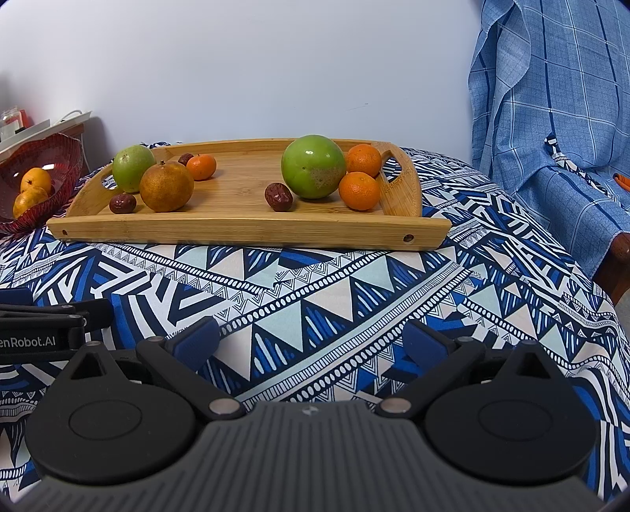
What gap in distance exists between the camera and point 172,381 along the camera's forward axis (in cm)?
6.3

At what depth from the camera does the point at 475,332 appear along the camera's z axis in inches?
6.14

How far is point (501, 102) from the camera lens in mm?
433

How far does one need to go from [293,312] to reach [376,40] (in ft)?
1.92

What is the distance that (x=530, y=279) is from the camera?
19.8 centimetres

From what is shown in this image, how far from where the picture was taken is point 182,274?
0.19m

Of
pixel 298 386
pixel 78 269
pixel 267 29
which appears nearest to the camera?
pixel 298 386

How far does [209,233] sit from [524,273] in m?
0.26

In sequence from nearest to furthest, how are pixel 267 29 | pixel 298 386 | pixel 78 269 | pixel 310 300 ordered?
pixel 298 386 → pixel 310 300 → pixel 78 269 → pixel 267 29

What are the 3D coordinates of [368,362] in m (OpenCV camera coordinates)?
(0.030, 0.058, 0.144)

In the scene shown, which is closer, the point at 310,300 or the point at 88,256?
the point at 310,300

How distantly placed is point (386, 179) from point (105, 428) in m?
0.30

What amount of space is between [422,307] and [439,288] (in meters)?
0.02

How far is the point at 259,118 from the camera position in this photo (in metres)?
0.59

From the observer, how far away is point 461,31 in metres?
0.44

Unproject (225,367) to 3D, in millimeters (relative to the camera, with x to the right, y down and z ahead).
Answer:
(-45, 60, 140)

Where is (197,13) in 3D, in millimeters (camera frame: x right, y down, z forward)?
(-251, -521, 444)

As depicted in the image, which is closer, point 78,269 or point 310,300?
point 310,300

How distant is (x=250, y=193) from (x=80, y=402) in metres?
0.26

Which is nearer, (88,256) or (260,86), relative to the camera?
(88,256)

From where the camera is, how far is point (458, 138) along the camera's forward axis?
58.8 cm

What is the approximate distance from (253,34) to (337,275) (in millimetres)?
569

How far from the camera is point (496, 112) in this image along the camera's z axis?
1.454 ft
